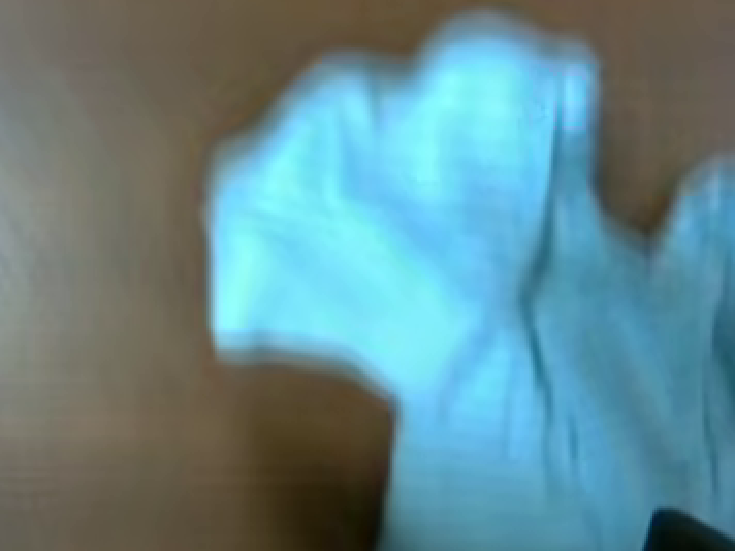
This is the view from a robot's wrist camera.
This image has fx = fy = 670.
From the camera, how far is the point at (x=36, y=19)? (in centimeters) About 16.9 centimeters from the camera.
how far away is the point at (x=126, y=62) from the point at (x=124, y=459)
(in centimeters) ~10.4 centimeters
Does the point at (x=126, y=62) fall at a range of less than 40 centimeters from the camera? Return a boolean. true
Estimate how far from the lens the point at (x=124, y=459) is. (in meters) 0.172 meters, roughly.
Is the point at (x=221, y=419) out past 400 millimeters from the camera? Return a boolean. false
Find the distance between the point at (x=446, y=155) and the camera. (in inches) 7.3 inches.
